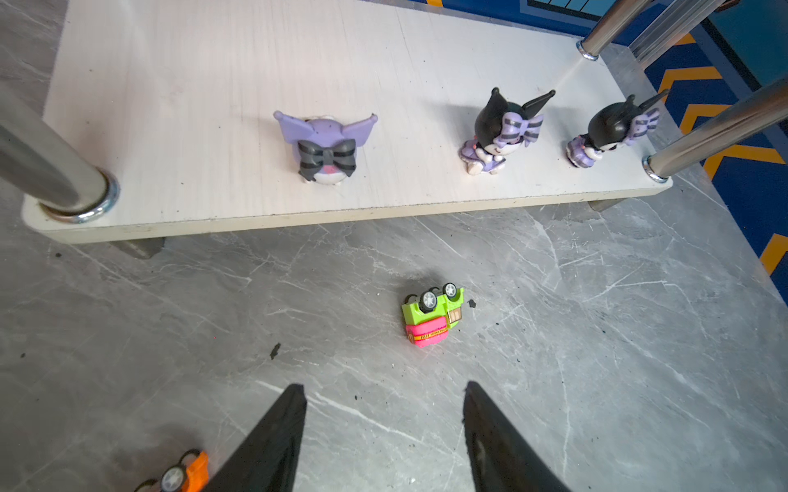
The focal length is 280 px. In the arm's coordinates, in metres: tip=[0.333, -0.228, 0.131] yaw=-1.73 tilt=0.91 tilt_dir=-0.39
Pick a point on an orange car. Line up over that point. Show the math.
Orange car: pixel (188, 473)
Going straight down, the gripper lands at: (335, 385)
Gap right in the image ≈ -0.075 m
Gap up in the image ≈ -0.036 m
Image right, in the arm's axes = (cos(yaw), sin(yaw)) = (cos(-1.73), sin(-1.73)) = (-0.159, -0.987)
Image up, in the arm's axes = (-sin(yaw), cos(yaw)) = (0.987, -0.159)
Move = gap right × image right + gap up × image up = -0.075 × (-0.159, -0.987) + (-0.036) × (0.987, -0.159) = (-0.024, 0.080) m
New position = tip + move = (0.333, -0.228) + (-0.024, 0.080) = (0.309, -0.148) m
Distance to move = √((-0.024)² + 0.080²) = 0.084 m
Lined up to begin with (within 0.02 m)? 0.084 ≥ 0.02, so no
